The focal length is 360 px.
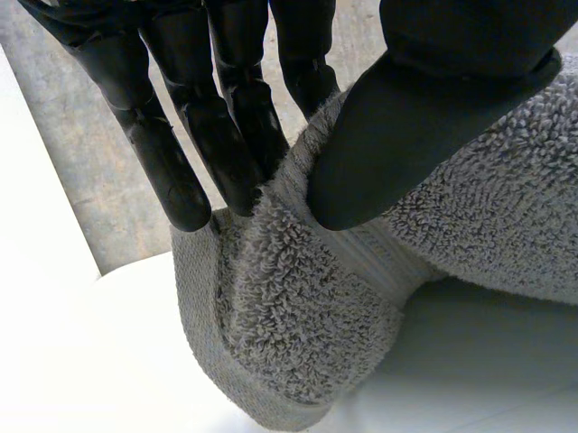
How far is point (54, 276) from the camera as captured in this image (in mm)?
532

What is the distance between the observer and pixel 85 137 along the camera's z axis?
24.59 inches

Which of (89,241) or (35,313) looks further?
(89,241)

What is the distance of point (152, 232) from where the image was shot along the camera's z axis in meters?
0.677

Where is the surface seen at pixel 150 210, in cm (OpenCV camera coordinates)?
(-26.4, -1.7, 66.9)

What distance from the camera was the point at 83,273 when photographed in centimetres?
60.8

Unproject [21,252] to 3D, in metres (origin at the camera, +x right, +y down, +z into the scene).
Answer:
(-0.370, 0.045, 0.484)

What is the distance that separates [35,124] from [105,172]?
135 millimetres

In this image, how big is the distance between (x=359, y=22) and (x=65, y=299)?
0.686 meters

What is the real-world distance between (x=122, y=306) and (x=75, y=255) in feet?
0.591

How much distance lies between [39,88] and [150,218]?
283 millimetres

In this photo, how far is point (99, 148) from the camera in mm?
632

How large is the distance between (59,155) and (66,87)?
0.119 m

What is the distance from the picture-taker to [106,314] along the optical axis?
48.1cm

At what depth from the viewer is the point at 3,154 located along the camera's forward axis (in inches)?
19.84

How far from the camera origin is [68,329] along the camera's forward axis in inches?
18.32

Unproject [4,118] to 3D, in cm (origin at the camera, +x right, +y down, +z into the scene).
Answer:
(-43.0, -15.3, 53.1)

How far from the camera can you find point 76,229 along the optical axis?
0.630m

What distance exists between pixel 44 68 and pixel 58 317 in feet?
1.350
